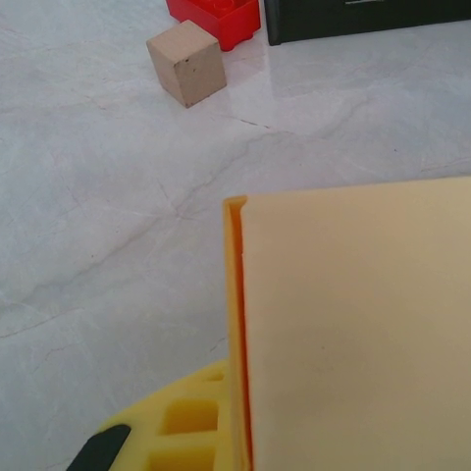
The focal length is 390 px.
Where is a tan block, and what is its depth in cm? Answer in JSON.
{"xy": [183, 66], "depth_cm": 20.4}
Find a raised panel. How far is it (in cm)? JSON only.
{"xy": [411, 335], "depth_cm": 4.5}
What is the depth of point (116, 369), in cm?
14.9
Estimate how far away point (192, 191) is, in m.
0.191
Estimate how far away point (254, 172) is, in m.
0.194
